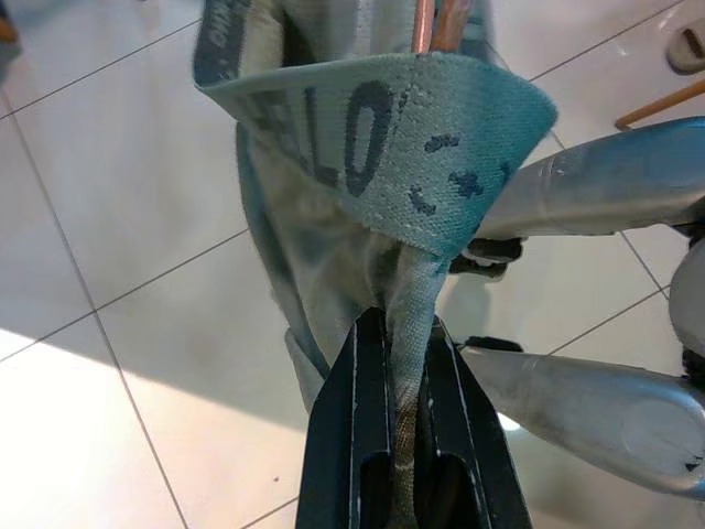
**Question:** Estimate depth: pixel (x=680, y=39). Answer in inches.
**Answer:** Maybe 42.9 inches.

**Question:** is pixel (x=15, y=93) further away than 70 inches from cam
Answer yes or no.
**Answer:** No.

**Question:** In this picture, how far from the camera is pixel (x=564, y=226) in inches?
**Answer:** Roughly 19.9 inches from the viewpoint.

**Question:** What's the camera depth reading for pixel (x=455, y=419) in inches?
**Answer:** 2.8 inches, roughly.

**Question:** Pixel (x=165, y=254) further away than pixel (x=400, y=384)? Answer yes or no.
**Answer:** Yes.

